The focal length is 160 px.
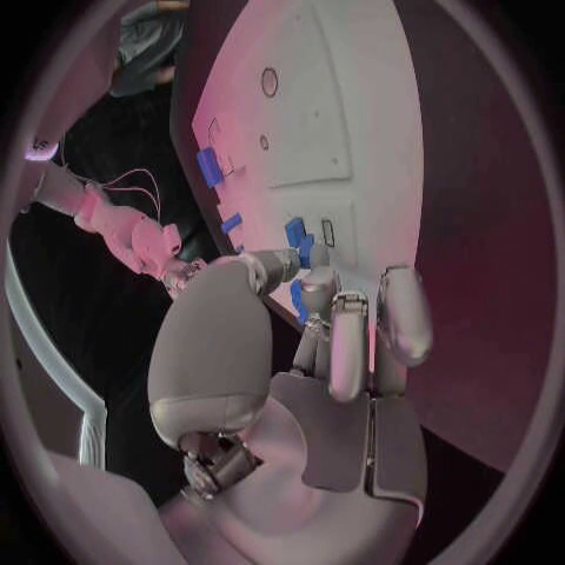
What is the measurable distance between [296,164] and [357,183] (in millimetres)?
56

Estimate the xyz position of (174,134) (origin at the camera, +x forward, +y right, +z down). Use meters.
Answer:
(0.383, -0.386, -0.415)

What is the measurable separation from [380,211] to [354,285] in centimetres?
7.5

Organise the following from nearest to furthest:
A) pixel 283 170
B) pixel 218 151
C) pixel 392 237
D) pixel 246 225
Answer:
pixel 392 237
pixel 283 170
pixel 218 151
pixel 246 225

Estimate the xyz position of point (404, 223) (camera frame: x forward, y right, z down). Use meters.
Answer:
(0.090, 0.084, -0.034)

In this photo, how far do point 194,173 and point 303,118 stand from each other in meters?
0.476

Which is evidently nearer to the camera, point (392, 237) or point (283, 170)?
point (392, 237)

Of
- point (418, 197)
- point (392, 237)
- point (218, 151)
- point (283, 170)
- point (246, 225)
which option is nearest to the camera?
point (418, 197)

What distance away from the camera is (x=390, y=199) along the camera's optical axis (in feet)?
0.296

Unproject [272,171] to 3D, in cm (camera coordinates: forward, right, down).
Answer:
(15.4, -1.3, -9.6)

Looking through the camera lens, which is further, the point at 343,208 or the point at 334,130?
the point at 343,208

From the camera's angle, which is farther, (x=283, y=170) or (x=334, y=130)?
(x=283, y=170)

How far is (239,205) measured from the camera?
0.266m

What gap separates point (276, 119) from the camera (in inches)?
4.44

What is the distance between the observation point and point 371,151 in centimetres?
8.2

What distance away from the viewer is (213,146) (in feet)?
0.703

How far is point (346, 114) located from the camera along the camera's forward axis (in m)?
0.079

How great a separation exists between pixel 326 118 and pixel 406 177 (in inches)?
2.44

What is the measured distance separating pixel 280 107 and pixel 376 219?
108 mm

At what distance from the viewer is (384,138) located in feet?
0.235

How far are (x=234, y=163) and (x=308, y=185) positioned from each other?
11.5 cm

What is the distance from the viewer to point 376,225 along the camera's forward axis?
0.109 metres

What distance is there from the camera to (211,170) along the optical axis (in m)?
0.240
